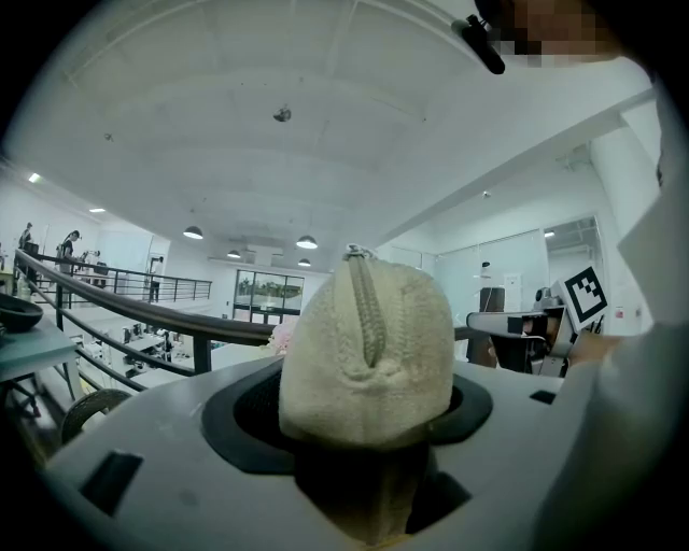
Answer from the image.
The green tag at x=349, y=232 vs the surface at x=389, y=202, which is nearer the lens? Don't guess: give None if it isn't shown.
None
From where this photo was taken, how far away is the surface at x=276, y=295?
5.9 metres
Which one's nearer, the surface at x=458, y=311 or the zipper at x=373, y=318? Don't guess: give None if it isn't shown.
the zipper at x=373, y=318
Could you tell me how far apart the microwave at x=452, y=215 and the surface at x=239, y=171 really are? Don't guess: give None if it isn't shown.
None
